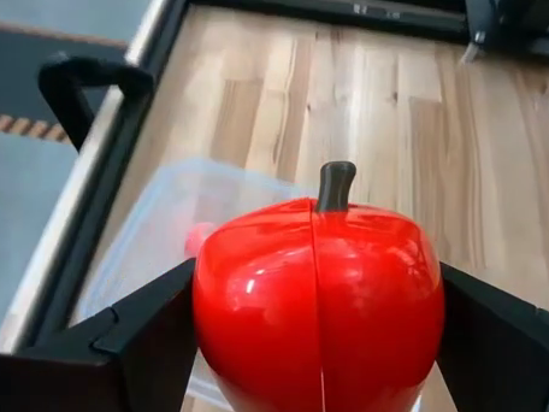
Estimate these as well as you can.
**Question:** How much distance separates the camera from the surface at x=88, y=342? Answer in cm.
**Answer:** 6.1

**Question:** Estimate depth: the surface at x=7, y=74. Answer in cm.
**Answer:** 154.5

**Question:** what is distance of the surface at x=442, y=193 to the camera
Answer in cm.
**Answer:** 33.6

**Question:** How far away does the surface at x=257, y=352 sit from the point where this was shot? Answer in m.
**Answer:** 0.074

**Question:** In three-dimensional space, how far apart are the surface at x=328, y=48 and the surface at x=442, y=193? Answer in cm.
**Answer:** 19.5

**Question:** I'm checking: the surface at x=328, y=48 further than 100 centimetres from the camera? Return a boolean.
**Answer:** false

